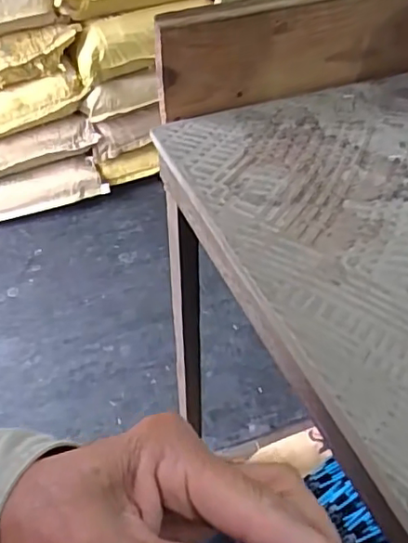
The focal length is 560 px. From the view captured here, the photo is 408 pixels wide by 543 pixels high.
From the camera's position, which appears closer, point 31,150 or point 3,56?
point 3,56

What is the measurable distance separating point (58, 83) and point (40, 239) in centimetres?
42.3

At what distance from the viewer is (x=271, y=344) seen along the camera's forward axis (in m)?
0.400

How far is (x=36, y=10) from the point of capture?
1236 millimetres

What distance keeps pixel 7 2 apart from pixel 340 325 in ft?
3.951

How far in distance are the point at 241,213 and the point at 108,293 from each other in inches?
37.75

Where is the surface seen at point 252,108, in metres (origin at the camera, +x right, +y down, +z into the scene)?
(0.046, -0.157, 0.525)

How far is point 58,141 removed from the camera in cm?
145.2

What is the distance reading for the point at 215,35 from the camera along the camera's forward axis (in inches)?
18.52

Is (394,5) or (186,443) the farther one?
(394,5)

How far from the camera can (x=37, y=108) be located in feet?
4.481

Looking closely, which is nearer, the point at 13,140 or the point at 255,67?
the point at 255,67

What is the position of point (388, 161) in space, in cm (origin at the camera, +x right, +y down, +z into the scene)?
(15.3, -9.2, 47.1)

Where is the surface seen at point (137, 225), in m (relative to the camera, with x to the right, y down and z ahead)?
(-0.184, -0.129, 1.511)

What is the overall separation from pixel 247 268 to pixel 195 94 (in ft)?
0.690

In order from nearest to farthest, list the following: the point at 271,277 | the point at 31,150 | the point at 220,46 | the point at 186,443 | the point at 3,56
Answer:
the point at 186,443 → the point at 271,277 → the point at 220,46 → the point at 3,56 → the point at 31,150

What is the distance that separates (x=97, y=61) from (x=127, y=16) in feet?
0.455

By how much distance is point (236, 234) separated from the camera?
40.5cm

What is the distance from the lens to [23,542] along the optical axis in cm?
19.0

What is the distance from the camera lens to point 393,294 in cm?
36.7

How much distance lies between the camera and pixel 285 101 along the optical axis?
537mm

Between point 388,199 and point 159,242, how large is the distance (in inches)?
41.86

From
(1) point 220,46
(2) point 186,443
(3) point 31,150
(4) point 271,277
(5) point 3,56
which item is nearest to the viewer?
(2) point 186,443
